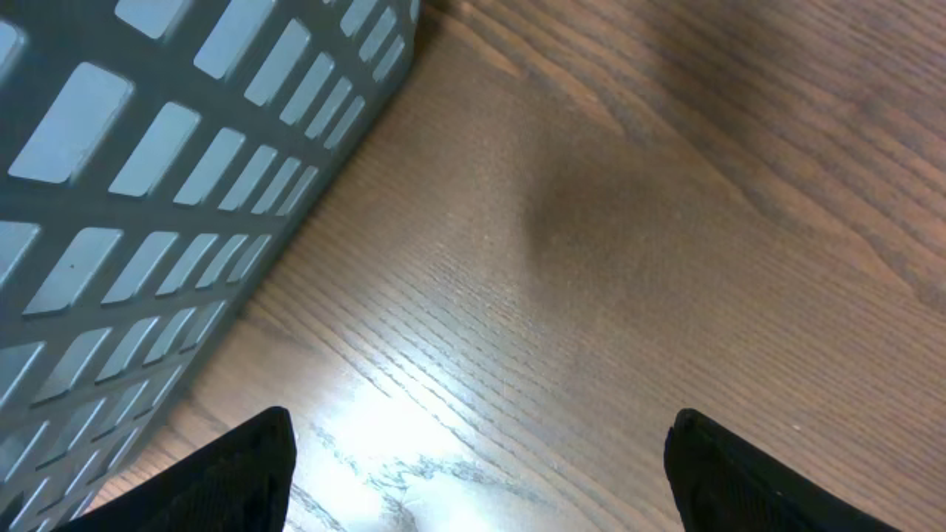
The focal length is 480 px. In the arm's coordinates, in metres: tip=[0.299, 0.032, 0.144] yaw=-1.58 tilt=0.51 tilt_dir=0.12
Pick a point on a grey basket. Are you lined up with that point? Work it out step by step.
Grey basket: pixel (192, 105)
Where the gripper would land: (494, 345)
Error right in the picture ≈ -0.072 m
Error up in the picture ≈ 0.074 m
Picture right, in the arm's axes = (cos(yaw), sin(yaw)) = (cos(-1.58), sin(-1.58)) = (-0.009, -1.000)
Picture up, in the arm's axes = (-sin(yaw), cos(yaw)) = (1.000, -0.009)
Move = error right * picture right + error up * picture up = -0.072 * (-0.009, -1.000) + 0.074 * (1.000, -0.009) = (0.075, 0.071) m
Goal = tip + move = (0.299, 0.032) + (0.075, 0.071) = (0.374, 0.103) m
Distance to move = sqrt(0.075^2 + 0.071^2) = 0.103 m
Lined up (within 0.02 m)? 0.103 >= 0.02, so no
